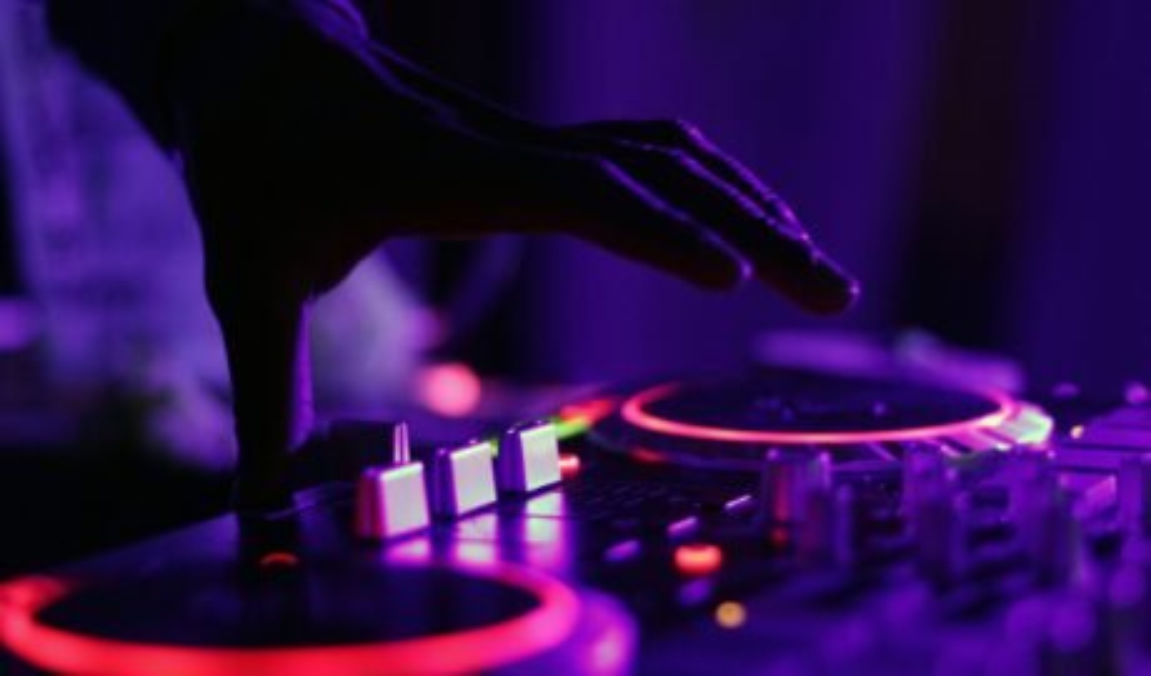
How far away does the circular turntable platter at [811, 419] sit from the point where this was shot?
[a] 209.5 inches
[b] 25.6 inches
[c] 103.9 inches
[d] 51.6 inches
[b] 25.6 inches

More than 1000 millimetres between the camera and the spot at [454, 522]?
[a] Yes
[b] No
[b] No

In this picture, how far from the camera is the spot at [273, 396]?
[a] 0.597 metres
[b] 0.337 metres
[a] 0.597 metres

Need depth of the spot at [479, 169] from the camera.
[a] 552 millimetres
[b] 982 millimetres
[a] 552 millimetres

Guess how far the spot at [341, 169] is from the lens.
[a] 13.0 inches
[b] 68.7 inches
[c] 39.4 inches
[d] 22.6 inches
[d] 22.6 inches

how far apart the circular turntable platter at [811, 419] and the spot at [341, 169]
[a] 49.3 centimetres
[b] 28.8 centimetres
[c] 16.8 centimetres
[c] 16.8 centimetres

